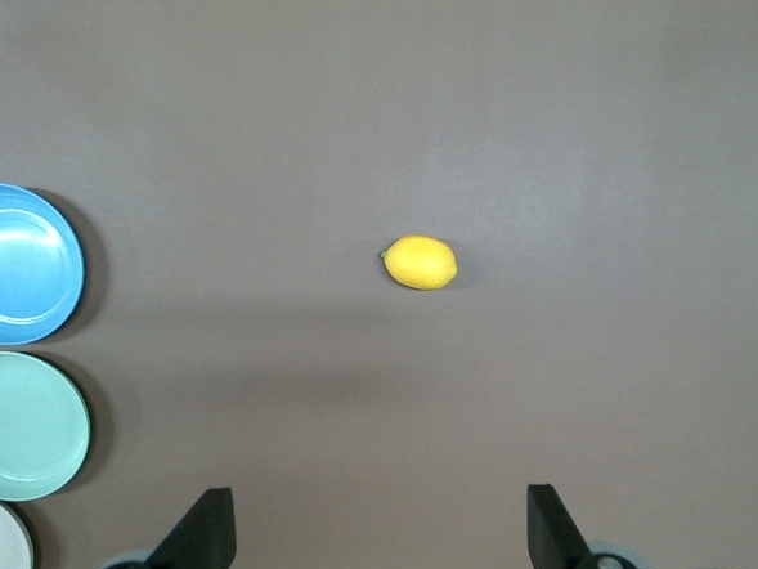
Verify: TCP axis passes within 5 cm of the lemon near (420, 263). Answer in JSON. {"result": false}
